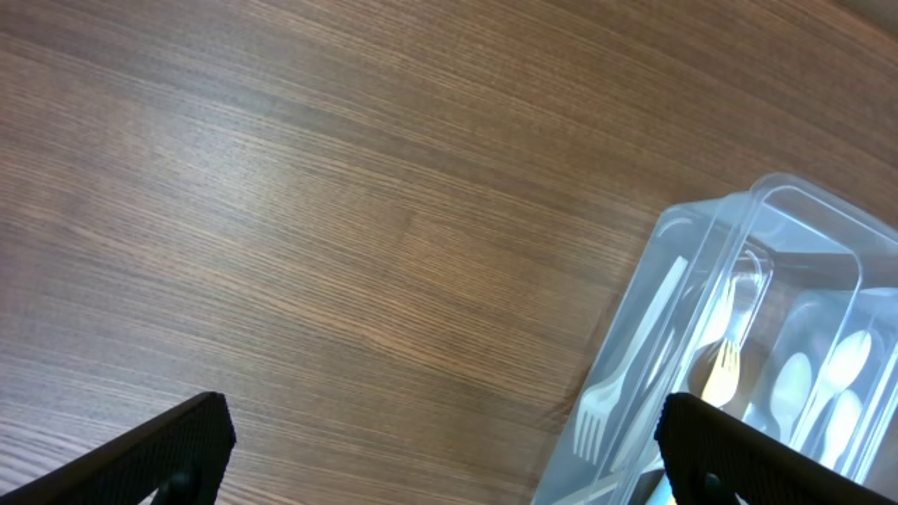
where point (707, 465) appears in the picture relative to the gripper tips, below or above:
below
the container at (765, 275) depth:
359 mm
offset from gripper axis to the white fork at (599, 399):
right by 114 mm, down by 180 mm
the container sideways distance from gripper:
right by 251 mm
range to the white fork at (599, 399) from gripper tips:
287 mm
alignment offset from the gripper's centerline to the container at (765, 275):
right by 251 mm, down by 101 mm
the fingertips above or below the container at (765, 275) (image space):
below
